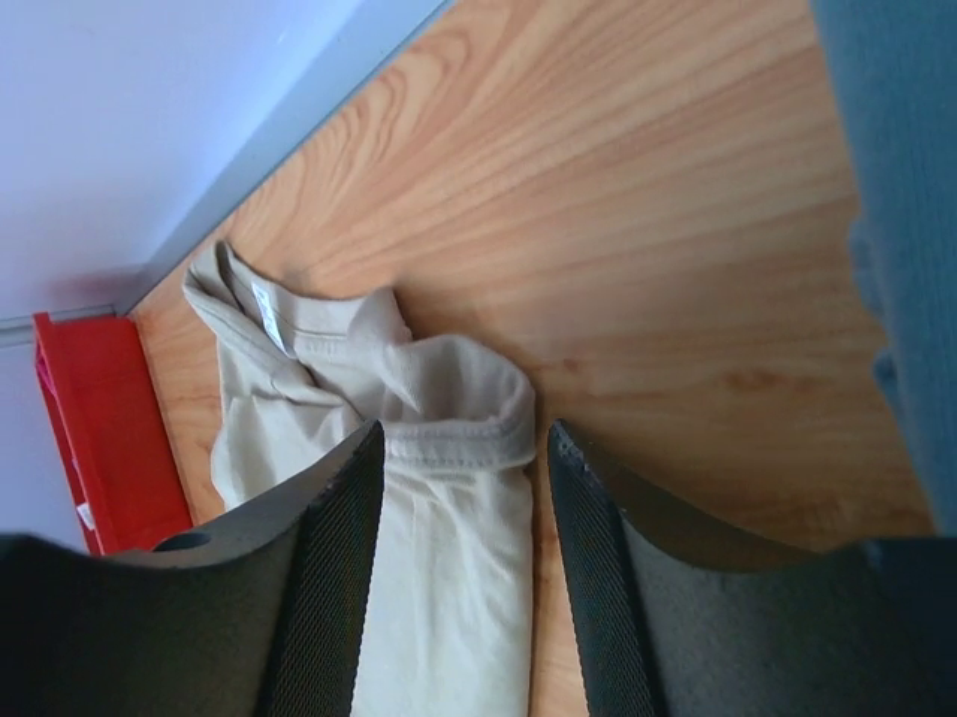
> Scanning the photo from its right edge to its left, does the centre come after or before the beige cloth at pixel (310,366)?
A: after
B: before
B
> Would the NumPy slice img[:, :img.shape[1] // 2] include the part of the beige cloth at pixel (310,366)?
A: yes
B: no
A
